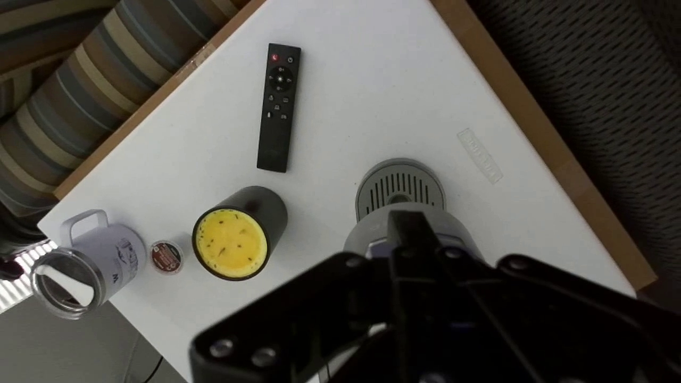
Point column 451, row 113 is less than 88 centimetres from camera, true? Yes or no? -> yes
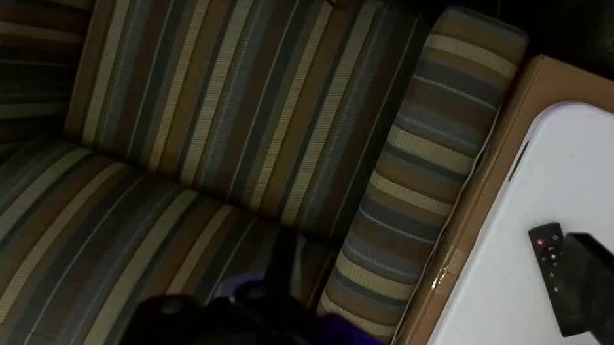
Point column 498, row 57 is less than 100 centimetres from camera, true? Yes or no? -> yes
